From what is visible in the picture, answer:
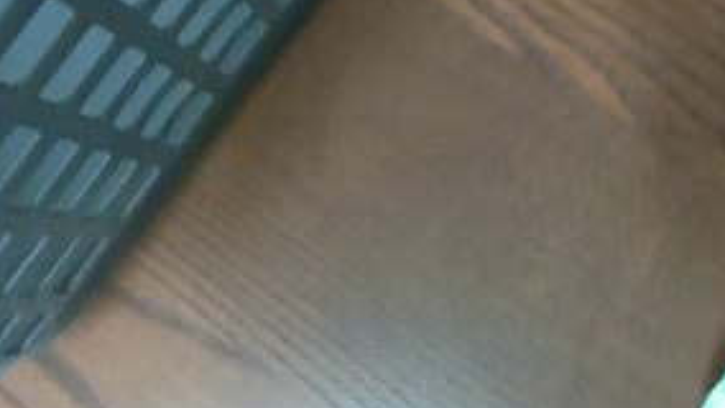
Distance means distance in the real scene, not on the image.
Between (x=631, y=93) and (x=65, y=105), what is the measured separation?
0.23 m

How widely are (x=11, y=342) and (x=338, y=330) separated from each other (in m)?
0.13

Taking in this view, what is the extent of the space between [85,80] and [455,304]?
17.8 cm

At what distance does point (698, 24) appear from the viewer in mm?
360

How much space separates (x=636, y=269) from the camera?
1.154 feet

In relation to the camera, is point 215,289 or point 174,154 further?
point 215,289

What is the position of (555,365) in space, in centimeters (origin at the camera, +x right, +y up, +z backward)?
(8.5, -7.2, -35.5)

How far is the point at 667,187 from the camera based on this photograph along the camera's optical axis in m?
0.35

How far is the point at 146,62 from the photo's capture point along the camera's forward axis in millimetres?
293

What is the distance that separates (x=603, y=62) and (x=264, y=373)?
0.21 meters

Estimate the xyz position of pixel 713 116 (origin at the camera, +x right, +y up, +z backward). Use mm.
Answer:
(156, 40, -353)

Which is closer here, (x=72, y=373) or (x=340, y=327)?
(x=340, y=327)

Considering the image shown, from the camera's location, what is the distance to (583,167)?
1.192 ft

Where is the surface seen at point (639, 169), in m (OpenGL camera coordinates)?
(0.123, 0.016, -0.357)

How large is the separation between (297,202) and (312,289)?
40 mm

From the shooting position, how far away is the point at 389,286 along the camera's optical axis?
0.38 metres

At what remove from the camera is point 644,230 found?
1.159 ft

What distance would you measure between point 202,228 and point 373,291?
86 millimetres

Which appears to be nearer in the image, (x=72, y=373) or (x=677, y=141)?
(x=677, y=141)

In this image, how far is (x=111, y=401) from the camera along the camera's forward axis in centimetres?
40.1

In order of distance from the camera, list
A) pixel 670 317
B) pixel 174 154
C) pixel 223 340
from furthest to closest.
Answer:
pixel 223 340 > pixel 174 154 > pixel 670 317

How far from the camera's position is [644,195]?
35.5 centimetres

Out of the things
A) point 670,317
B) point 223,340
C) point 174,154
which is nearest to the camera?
point 670,317
